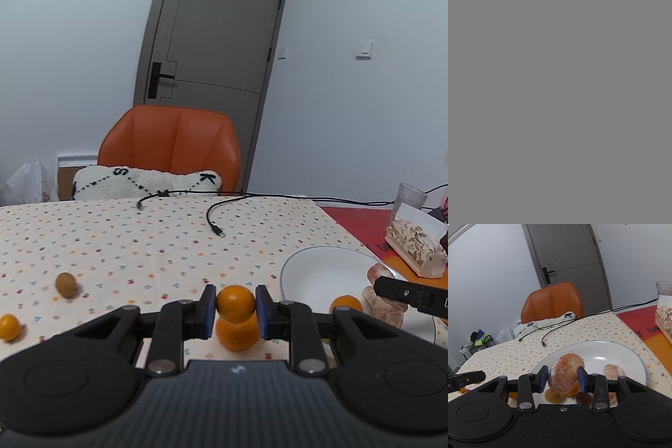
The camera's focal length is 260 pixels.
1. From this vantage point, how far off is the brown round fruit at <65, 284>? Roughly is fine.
228 mm
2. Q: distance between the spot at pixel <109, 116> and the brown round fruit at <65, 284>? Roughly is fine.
1476 mm
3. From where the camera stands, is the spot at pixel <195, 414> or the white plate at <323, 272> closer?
the spot at pixel <195, 414>
